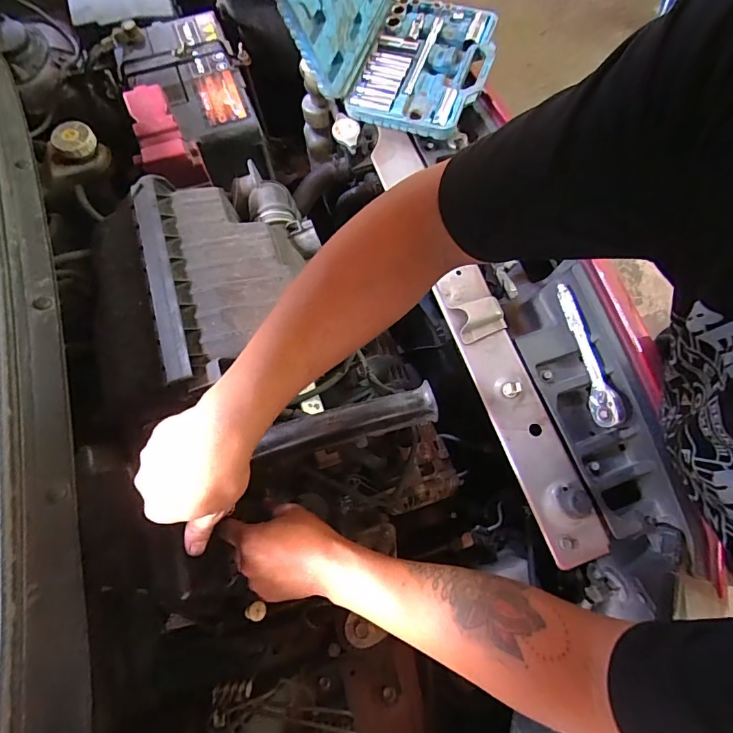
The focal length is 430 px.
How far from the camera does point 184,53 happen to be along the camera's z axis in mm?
604

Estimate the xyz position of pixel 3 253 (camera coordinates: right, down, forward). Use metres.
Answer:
(-0.327, -0.102, 0.392)

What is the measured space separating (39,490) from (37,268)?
0.229 metres

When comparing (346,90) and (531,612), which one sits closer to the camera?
(531,612)

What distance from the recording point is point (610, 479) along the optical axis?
52.3 cm

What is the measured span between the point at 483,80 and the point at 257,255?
467mm

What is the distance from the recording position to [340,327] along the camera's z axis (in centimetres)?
32.7

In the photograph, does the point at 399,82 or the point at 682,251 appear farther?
the point at 399,82

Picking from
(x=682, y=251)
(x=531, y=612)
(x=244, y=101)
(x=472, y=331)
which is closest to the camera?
(x=682, y=251)

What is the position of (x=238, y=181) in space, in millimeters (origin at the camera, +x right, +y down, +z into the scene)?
(-172, -249, 583)

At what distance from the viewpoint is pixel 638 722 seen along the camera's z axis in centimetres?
24.8

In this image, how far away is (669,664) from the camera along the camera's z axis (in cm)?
25.3

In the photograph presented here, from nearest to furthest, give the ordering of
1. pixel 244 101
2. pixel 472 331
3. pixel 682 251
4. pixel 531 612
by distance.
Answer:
pixel 682 251, pixel 531 612, pixel 472 331, pixel 244 101

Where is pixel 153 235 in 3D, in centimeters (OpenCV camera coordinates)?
(-23.6, -14.4, 47.9)

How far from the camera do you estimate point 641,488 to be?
0.533m

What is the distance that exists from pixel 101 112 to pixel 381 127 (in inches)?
18.05

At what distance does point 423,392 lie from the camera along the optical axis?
498mm

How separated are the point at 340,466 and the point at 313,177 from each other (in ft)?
1.599

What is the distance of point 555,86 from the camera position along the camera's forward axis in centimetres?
195.5

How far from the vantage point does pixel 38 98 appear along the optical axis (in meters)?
0.682

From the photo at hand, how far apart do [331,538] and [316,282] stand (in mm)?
239

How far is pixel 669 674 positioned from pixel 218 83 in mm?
788
